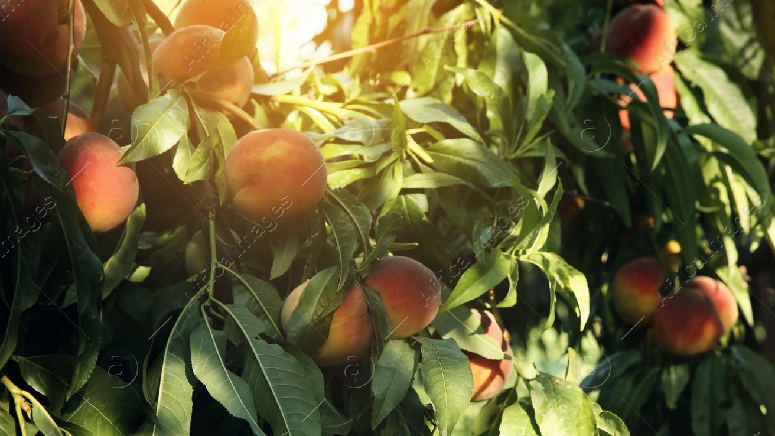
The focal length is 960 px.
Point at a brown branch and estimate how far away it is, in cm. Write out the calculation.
Position in the image: (380, 45)
Endpoints: (276, 73), (478, 20)
Size in the image = sqrt((478 - 276)^2 + (73 - 20)^2) = 209 px
True size: about 18.5 cm
Distance = focal length * true size / size in the image = 960 * 18.5 / 209 = 85.0 cm
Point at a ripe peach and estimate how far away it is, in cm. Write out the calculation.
Position in the image: (275, 173)
Endpoints: (224, 169), (326, 179)
Size in the image = sqrt((326 - 224)^2 + (179 - 169)^2) = 102 px
True size: about 7.0 cm
Distance = focal length * true size / size in the image = 960 * 7.0 / 102 = 65.9 cm
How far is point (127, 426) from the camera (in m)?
0.592
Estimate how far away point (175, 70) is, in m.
0.707
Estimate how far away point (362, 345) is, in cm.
65.0
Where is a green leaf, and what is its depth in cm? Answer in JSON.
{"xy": [168, 421], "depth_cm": 58.1}
